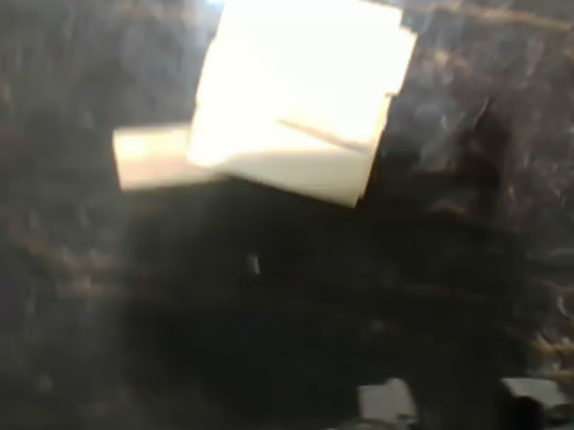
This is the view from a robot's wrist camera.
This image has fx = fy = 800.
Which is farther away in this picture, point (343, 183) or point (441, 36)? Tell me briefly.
Point (441, 36) is the more distant one.
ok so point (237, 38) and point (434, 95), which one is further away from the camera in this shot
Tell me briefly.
Point (434, 95) is further away.
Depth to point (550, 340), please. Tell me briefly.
Close to 44.0 cm.
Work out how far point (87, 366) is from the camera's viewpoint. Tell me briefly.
Around 43.7 cm.
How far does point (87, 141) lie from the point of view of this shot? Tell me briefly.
I'd say 40.5 cm.
